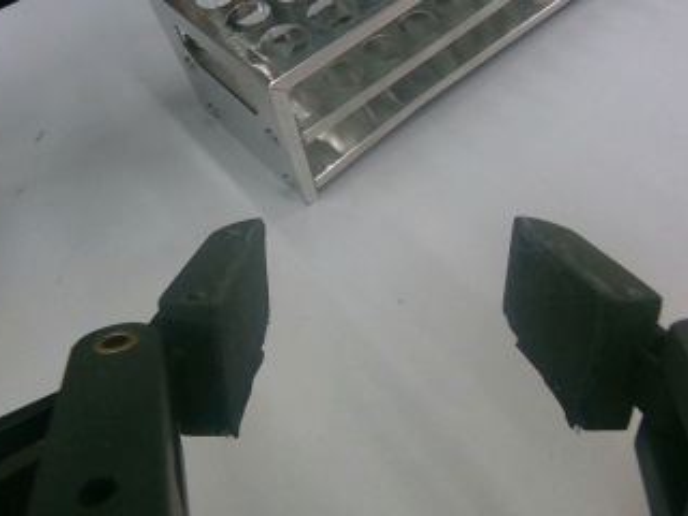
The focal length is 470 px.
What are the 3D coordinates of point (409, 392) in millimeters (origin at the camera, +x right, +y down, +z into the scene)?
(25, 52, 178)

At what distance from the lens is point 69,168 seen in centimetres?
26.0

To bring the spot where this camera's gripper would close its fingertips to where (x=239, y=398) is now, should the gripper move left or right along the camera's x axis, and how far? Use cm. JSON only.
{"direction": "left", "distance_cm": 2.9}

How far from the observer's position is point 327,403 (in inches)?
7.11

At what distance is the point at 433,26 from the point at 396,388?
0.16 metres

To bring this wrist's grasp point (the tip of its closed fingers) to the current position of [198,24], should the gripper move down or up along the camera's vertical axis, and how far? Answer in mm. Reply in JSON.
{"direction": "up", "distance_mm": 101}

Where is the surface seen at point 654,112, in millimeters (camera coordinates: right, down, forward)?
(155, -73, 229)

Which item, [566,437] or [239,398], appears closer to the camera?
[239,398]

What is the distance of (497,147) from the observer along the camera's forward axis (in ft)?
0.76

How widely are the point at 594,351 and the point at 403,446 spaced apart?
10.9 centimetres

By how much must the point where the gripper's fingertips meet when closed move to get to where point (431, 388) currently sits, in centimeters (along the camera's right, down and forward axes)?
(2.2, 4.3, 6.6)

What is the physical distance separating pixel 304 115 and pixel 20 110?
0.21 meters

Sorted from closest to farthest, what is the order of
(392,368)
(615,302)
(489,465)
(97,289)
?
1. (615,302)
2. (489,465)
3. (392,368)
4. (97,289)

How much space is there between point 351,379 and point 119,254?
129 millimetres

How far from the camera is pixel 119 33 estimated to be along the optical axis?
1.044ft

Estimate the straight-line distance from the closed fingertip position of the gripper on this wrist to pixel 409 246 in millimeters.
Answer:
100

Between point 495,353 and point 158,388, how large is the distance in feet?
0.48

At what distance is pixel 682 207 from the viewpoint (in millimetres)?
201

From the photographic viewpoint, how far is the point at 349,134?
0.22m

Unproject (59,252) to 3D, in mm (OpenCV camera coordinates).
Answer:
(-141, -3, 233)

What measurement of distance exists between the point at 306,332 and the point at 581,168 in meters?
0.15

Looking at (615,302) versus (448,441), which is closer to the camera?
(615,302)

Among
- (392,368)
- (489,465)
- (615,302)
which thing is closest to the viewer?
(615,302)

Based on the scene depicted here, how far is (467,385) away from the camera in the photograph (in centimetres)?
17.7

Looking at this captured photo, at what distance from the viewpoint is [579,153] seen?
0.729 feet

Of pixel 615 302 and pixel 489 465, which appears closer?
pixel 615 302

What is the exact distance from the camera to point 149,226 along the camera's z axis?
23.3 cm
